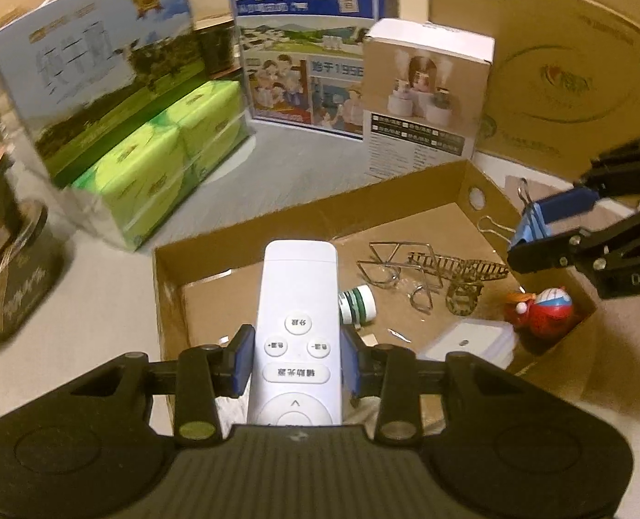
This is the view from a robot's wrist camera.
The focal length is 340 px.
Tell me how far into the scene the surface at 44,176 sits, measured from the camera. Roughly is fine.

about 29 cm

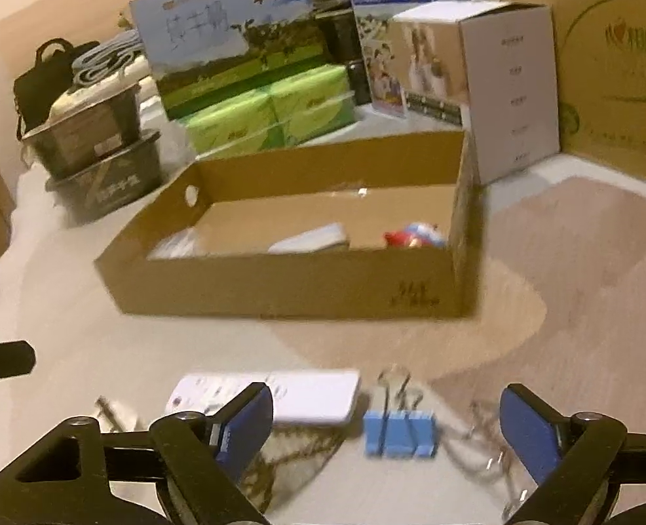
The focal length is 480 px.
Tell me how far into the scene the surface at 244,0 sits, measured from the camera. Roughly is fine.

about 67 cm

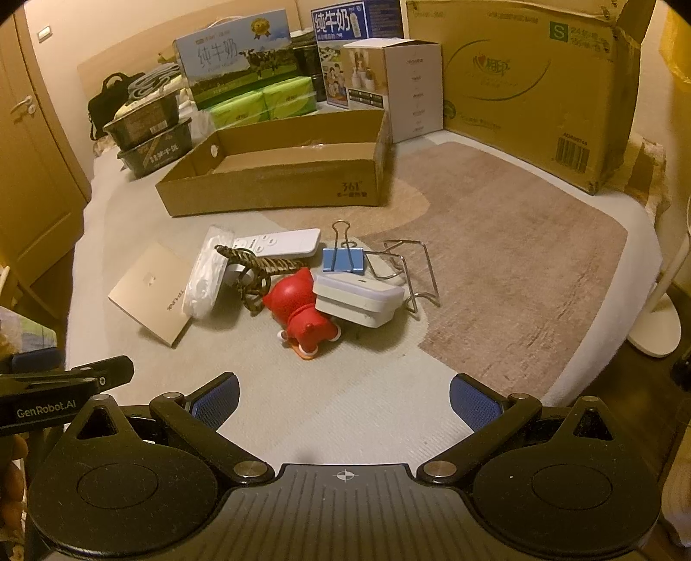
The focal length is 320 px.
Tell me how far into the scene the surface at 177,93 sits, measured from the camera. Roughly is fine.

about 59 cm

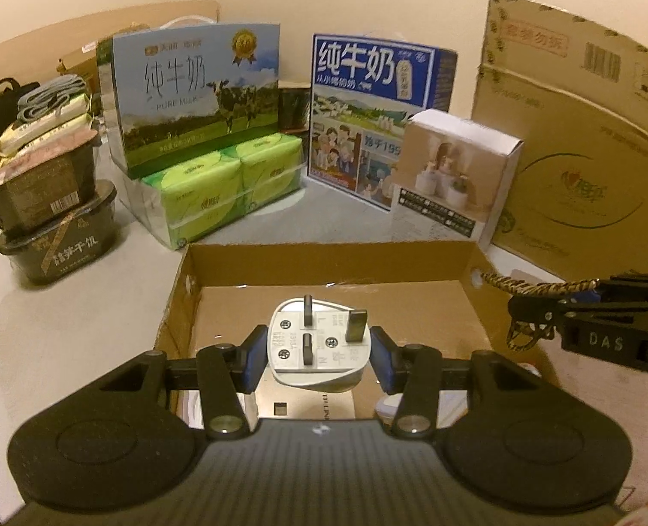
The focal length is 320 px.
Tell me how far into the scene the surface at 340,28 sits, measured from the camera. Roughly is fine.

about 101 cm

